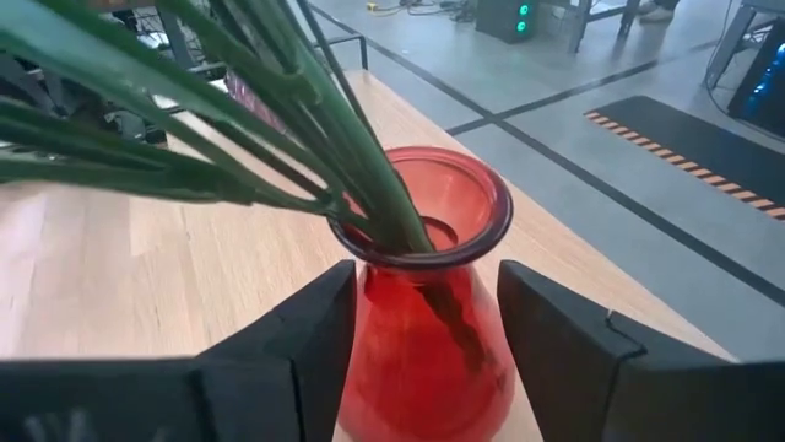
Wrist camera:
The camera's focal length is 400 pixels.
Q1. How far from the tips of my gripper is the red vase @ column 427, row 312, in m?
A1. 0.007 meters

